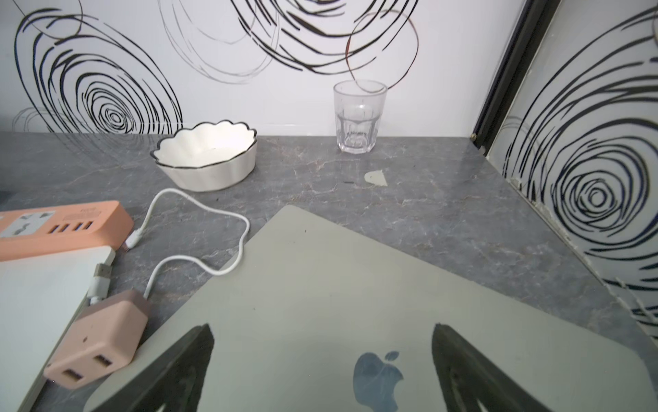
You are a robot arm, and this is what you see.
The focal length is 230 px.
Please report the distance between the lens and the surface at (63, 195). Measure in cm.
32.0 centimeters.
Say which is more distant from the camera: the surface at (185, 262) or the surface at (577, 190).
The surface at (577, 190).
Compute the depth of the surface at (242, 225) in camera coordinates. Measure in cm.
27.1 centimeters.
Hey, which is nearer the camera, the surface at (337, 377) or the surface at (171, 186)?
The surface at (337, 377).
